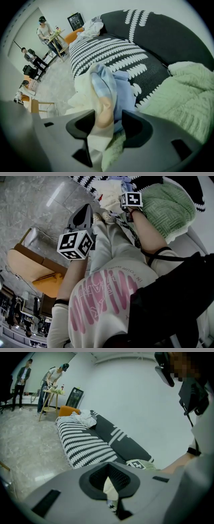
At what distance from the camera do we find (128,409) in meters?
0.639

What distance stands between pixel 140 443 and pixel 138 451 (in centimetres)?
12.3

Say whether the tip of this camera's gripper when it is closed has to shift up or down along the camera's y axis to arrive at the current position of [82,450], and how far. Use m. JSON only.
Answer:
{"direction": "down", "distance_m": 0.060}

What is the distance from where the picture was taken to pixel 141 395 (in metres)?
0.510

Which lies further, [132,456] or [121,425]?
[121,425]

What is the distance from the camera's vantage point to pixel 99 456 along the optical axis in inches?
17.10

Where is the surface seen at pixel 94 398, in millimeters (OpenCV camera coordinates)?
(-262, -846, 945)

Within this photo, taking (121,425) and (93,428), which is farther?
(93,428)

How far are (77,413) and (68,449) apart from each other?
0.717m

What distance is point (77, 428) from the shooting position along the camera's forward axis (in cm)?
59.2

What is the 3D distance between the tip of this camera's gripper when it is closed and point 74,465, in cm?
33.2

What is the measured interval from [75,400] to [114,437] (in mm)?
1467

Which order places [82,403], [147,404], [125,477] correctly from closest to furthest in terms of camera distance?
[125,477]
[147,404]
[82,403]

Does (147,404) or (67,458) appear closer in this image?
(67,458)

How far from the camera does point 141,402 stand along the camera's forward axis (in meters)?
0.529

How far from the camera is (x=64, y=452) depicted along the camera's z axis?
0.360m

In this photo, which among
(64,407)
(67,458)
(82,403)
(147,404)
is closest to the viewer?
(67,458)

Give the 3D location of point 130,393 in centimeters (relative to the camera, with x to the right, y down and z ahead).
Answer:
(36.5, -65.9, 58.4)

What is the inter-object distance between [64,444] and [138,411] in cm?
92.8

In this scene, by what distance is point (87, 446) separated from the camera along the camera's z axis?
0.454 m

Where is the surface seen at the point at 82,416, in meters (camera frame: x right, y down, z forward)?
(-0.391, -0.335, 0.747)

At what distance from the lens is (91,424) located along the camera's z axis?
771 mm

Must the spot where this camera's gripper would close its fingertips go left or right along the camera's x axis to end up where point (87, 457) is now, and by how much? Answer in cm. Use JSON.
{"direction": "left", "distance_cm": 15.6}

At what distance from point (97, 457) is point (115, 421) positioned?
0.585m

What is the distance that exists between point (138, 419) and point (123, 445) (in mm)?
392

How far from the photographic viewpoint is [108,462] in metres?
0.099

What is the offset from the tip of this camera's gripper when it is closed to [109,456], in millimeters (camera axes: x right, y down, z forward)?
(21, 148, 382)
